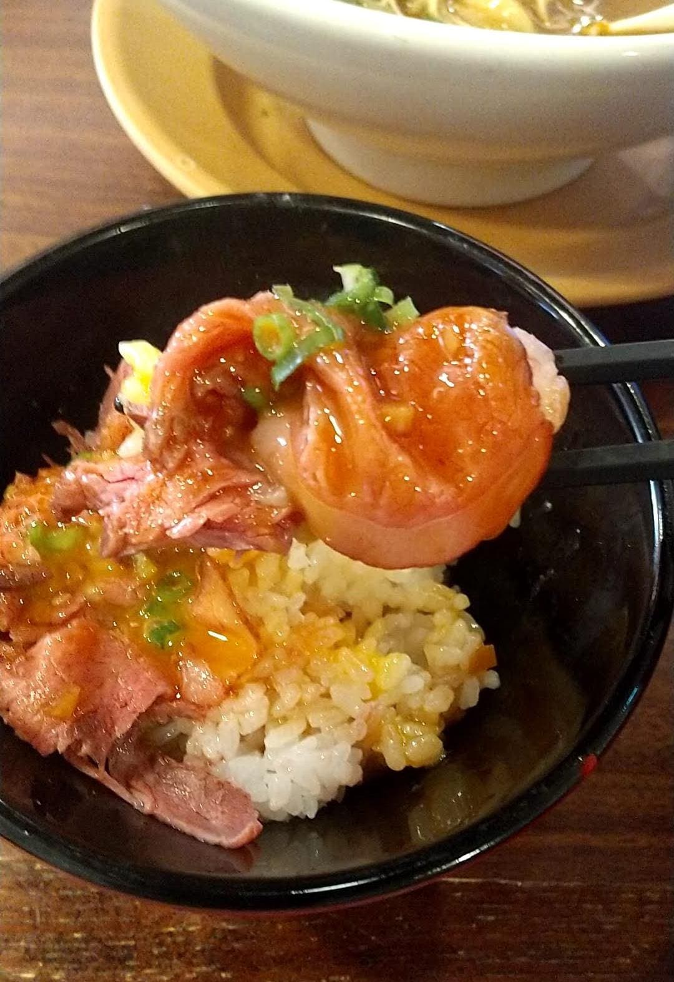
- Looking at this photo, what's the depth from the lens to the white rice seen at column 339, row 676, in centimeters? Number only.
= 21.2
